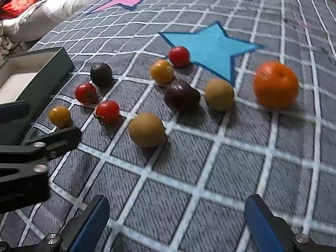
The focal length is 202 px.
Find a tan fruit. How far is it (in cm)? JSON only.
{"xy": [146, 130], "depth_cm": 13.6}
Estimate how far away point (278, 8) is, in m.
0.259
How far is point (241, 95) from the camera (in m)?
0.165
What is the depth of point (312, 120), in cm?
14.1
